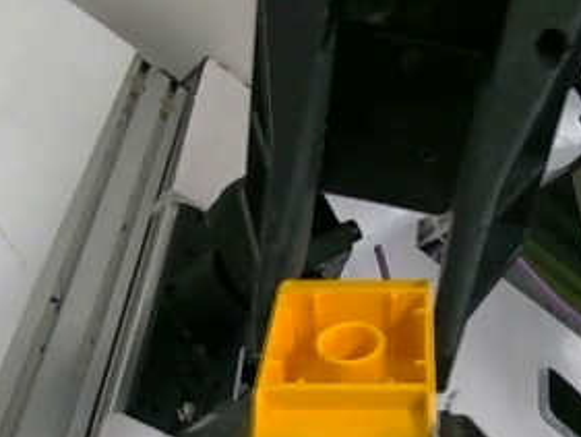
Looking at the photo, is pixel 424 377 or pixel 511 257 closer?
pixel 424 377

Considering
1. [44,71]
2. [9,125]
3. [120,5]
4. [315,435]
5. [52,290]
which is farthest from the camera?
[120,5]

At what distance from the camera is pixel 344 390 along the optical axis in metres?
0.138

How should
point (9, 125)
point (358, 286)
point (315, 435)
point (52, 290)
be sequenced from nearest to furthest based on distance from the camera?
1. point (315, 435)
2. point (358, 286)
3. point (52, 290)
4. point (9, 125)

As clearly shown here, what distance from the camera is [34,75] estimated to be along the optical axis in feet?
2.089

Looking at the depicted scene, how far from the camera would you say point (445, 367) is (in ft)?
0.564

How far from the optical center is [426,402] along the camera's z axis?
13.6 centimetres

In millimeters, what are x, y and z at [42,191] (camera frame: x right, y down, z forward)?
(-166, -16, 576)

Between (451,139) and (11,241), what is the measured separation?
15.04 inches

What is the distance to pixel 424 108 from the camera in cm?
22.1

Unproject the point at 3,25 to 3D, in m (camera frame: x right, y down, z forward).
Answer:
(-0.210, -0.139, 0.647)

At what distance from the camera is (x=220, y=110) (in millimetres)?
754

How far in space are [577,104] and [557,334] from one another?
0.489 meters

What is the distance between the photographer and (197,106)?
0.735 meters

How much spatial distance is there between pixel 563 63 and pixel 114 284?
0.457 meters

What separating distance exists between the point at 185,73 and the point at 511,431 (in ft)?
1.528

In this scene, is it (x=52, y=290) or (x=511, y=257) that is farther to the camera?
(x=52, y=290)

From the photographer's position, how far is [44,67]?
648 millimetres

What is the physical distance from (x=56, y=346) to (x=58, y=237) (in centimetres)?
7.8

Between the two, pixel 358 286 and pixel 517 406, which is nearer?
pixel 358 286

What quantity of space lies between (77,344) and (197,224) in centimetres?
14.2

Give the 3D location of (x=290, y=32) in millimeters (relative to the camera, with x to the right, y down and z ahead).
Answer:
(0, -40, 187)

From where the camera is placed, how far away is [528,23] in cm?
18.1
